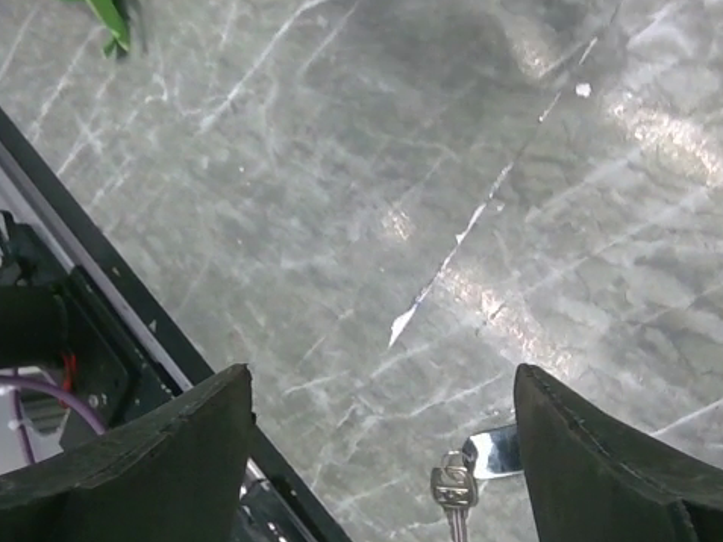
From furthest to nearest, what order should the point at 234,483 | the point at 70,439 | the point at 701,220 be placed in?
the point at 70,439, the point at 701,220, the point at 234,483

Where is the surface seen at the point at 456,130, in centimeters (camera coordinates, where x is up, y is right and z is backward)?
(6.7, 4.6, -28.9)

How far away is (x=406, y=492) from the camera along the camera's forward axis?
0.301 m

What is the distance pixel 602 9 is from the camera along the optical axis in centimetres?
25.0

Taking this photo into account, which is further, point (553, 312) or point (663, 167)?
point (553, 312)

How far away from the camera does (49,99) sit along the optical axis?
1.686 feet

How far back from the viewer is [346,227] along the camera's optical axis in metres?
0.328

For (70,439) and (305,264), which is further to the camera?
(70,439)

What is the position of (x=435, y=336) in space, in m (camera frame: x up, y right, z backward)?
(-0.033, 0.037, -0.294)

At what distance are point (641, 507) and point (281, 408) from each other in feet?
0.994

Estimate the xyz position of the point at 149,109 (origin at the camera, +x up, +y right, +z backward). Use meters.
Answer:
(0.112, -0.148, -0.433)

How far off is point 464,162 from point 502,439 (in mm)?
132

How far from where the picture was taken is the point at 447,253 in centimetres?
29.1

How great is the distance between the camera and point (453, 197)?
0.950ft

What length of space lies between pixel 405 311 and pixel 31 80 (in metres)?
0.421

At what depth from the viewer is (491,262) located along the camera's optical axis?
0.277 m

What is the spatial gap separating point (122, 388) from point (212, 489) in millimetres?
343

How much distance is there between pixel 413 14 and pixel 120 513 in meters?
0.282

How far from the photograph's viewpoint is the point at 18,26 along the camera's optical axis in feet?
1.790

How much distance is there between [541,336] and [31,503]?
0.228 metres

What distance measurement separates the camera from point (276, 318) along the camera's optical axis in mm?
357

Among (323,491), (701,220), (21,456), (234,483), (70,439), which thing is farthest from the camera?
(21,456)

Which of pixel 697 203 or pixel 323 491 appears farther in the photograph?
pixel 323 491
